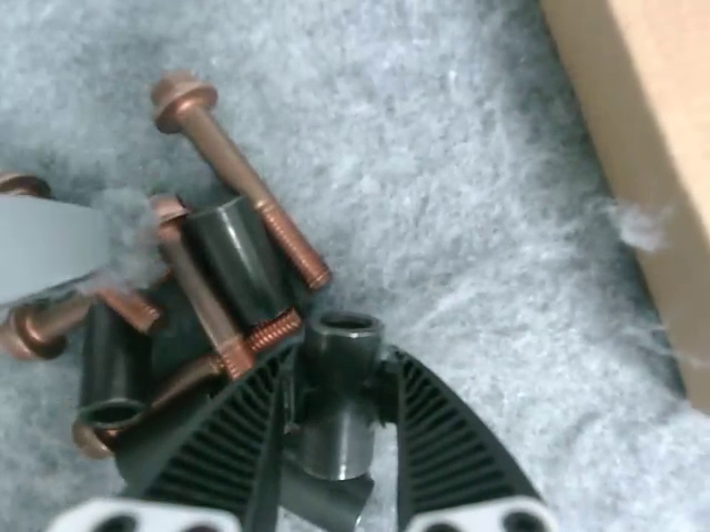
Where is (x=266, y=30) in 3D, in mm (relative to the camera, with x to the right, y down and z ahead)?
(-32, -74, 158)

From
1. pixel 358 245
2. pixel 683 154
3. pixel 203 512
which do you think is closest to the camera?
pixel 203 512

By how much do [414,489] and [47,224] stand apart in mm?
93

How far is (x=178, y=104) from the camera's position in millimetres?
141

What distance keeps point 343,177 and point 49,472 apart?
0.134 m

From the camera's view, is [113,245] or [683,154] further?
[113,245]

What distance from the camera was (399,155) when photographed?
0.490 feet

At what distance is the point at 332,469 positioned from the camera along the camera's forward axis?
0.378 feet

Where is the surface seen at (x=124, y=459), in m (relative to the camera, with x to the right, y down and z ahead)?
(-0.067, 0.053, 0.138)

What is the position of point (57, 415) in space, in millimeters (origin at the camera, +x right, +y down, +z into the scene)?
(-100, 48, 162)

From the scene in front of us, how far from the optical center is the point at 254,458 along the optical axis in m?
0.090

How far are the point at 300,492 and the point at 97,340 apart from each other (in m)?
0.069

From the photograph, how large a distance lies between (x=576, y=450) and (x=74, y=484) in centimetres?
15.4

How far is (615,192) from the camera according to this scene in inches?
5.35

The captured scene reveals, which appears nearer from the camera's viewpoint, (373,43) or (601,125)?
(601,125)

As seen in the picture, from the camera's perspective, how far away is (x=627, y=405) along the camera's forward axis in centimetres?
13.6

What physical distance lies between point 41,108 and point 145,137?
0.040 metres

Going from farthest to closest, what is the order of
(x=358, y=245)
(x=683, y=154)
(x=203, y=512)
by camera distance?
(x=358, y=245) → (x=683, y=154) → (x=203, y=512)

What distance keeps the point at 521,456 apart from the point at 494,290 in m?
0.047

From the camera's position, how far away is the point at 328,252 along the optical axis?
151mm

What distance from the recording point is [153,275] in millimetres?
139

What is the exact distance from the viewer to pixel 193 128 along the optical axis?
14.3 centimetres
